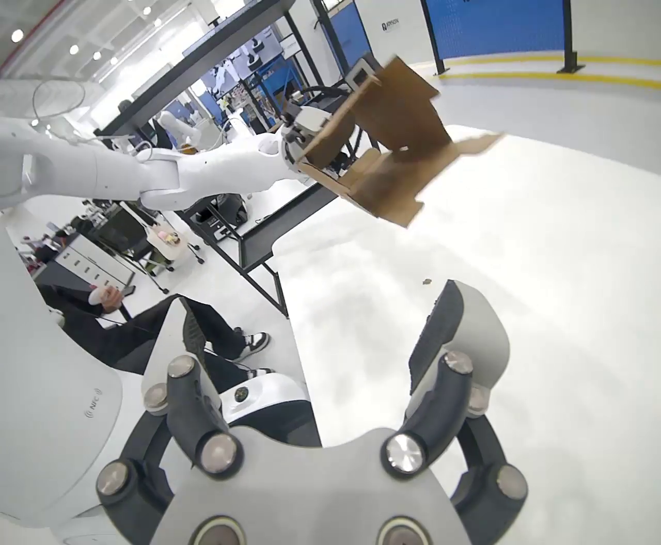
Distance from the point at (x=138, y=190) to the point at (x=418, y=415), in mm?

I get 554 mm.

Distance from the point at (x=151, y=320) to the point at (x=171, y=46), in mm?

I get 5298 mm.

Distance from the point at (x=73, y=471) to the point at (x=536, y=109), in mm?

I get 2546 mm.

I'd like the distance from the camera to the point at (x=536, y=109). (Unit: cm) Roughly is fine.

I'd say 152 cm.

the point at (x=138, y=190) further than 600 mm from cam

No

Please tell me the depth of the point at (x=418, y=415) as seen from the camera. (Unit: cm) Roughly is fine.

Maybe 7 cm.

